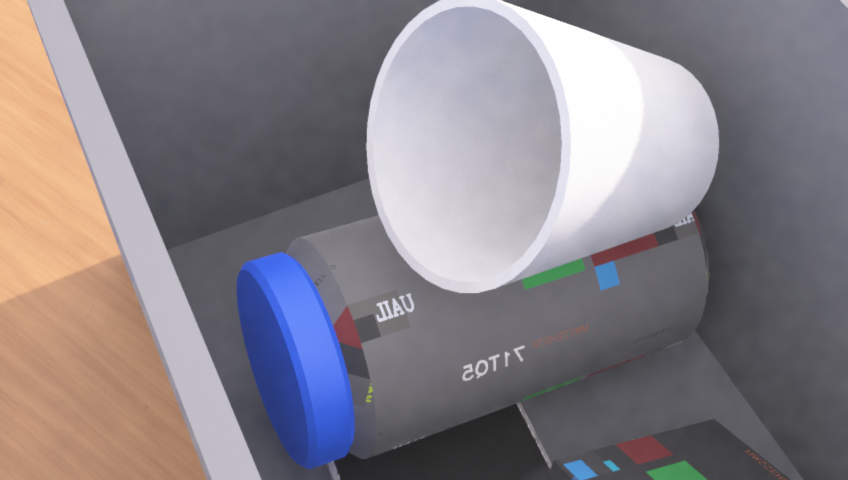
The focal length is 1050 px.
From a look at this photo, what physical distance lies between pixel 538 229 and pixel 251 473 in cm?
15.0

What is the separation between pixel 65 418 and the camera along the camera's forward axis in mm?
387

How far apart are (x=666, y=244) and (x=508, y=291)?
0.197ft

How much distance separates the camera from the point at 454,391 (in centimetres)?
32.4

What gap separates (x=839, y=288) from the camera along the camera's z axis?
0.318 m

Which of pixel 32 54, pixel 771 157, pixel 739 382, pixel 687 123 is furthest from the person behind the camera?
pixel 32 54

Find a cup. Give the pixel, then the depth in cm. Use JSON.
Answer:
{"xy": [502, 144], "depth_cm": 33.1}

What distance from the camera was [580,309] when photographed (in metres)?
0.336

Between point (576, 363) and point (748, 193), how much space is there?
0.260 ft

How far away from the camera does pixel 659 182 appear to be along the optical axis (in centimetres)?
28.7

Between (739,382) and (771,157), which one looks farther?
(739,382)

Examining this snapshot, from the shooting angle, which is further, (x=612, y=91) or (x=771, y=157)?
(x=771, y=157)

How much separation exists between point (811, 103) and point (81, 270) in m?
0.283

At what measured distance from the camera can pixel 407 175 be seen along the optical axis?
311mm

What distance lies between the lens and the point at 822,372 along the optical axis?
0.341m

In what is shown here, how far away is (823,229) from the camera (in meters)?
0.315

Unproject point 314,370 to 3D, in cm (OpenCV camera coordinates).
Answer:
(-3.2, 3.8, 30.5)

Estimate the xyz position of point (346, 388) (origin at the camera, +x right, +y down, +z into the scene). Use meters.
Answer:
(-0.023, 0.044, 0.310)
